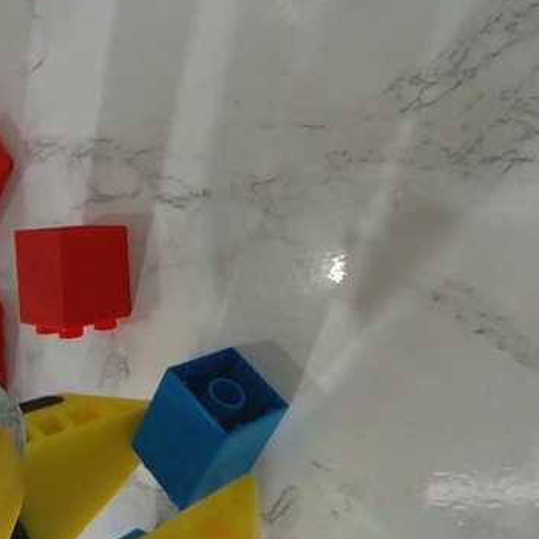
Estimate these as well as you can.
1. Suppose the red lego at pixel (74, 286) is centered in the frame; which way should the camera turn to center the hollow-side-up blue lego at pixel (215, 413) instead, right or left?
right
2. A person faces the camera. To push the hollow-side-up blue lego at pixel (215, 413) toward the red lego at pixel (74, 286), which way should they slide it, their right or left?
right
